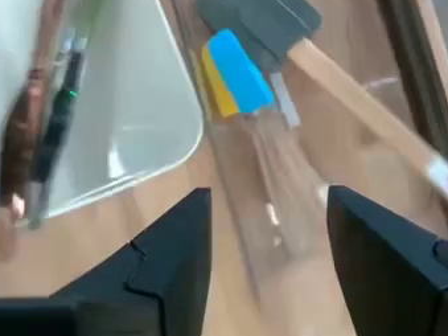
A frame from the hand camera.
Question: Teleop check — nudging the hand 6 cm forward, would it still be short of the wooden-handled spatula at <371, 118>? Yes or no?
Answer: yes

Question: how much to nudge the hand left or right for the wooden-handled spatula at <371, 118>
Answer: right: 0.070 m

